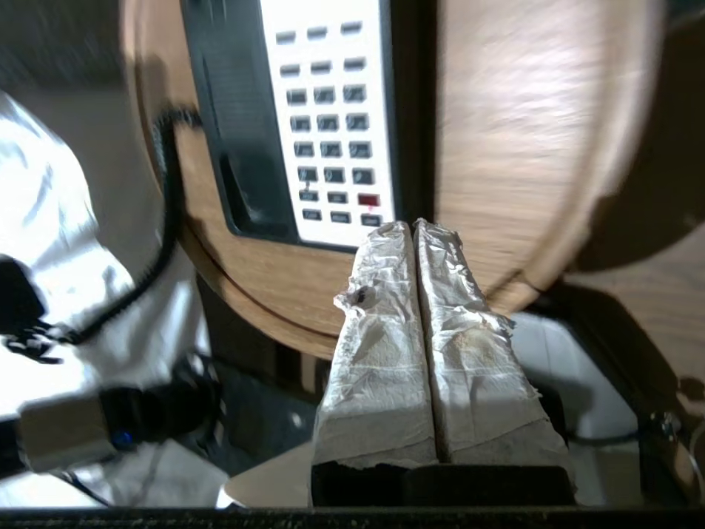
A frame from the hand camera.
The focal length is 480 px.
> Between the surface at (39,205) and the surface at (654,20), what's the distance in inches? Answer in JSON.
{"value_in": 28.3}
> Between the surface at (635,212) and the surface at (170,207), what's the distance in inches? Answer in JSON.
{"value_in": 27.5}
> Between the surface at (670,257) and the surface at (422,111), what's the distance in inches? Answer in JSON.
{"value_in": 26.2}
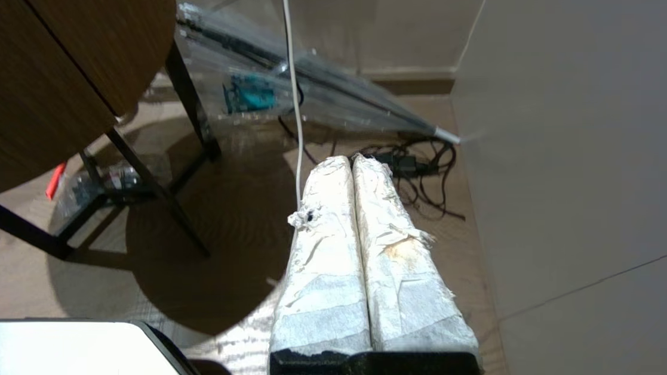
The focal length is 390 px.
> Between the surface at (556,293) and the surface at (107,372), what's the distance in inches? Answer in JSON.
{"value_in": 21.6}
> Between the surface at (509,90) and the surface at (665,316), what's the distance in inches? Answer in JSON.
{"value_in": 15.0}
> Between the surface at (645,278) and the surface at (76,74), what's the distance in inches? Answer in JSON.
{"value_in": 20.2}
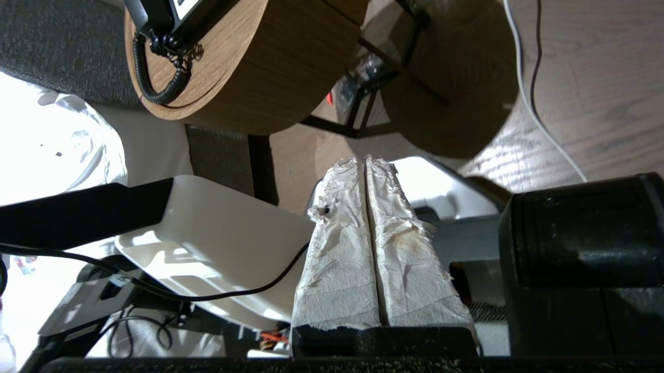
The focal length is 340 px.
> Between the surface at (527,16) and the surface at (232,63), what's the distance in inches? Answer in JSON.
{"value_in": 26.9}
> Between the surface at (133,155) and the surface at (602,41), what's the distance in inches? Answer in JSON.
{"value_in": 41.0}
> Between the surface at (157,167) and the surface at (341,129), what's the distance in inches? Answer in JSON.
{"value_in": 19.4}
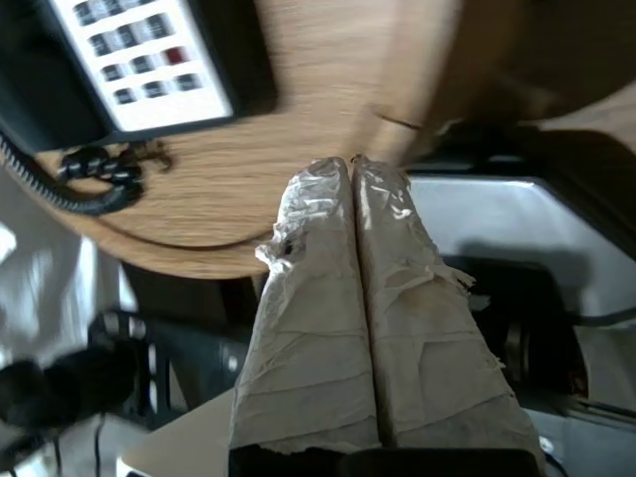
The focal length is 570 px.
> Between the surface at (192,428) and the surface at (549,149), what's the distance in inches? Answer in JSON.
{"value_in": 25.0}
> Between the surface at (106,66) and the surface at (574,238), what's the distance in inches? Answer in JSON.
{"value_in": 18.9}
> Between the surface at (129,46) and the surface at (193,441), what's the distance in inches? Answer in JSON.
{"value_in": 10.7}
